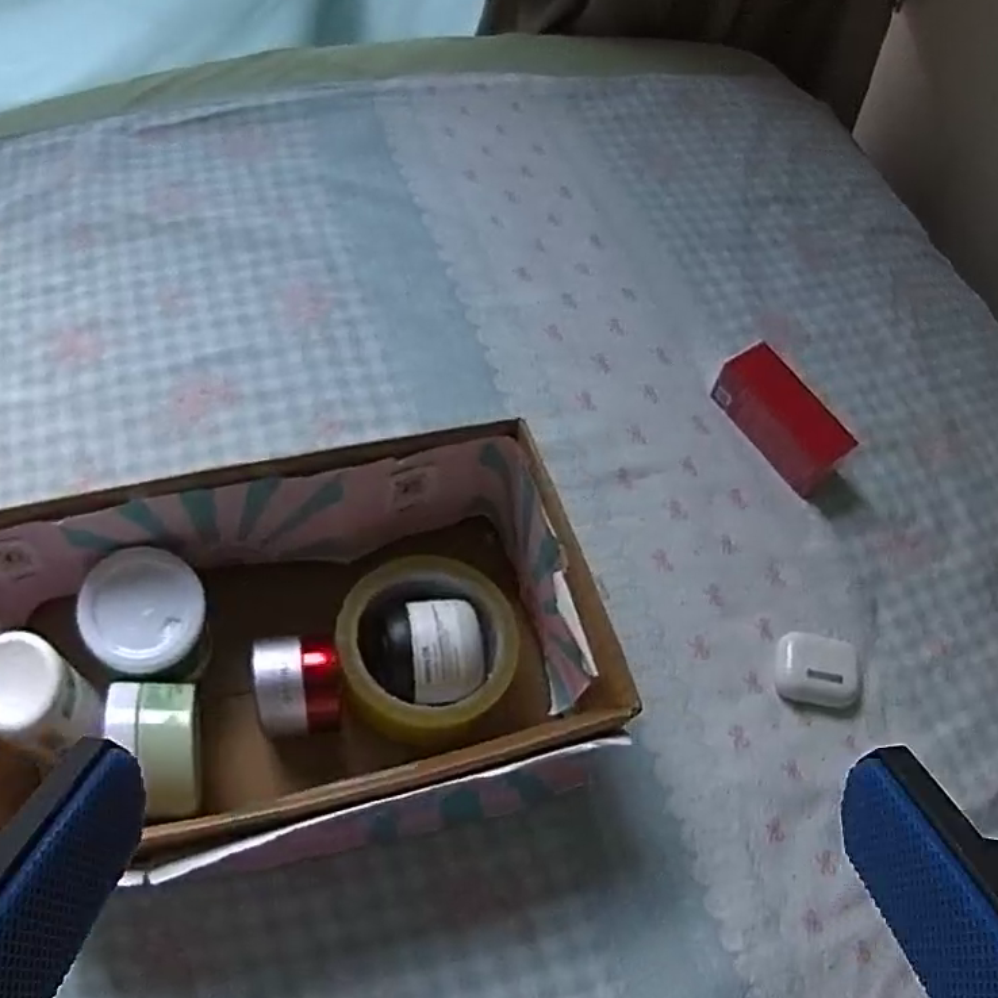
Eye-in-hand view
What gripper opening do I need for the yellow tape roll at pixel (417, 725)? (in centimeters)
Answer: Approximately 9.5cm
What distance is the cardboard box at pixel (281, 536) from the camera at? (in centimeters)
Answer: Approximately 43.8cm
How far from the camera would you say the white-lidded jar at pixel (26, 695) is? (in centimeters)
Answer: Approximately 30.8cm
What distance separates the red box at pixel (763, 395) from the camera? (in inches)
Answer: Approximately 21.2in
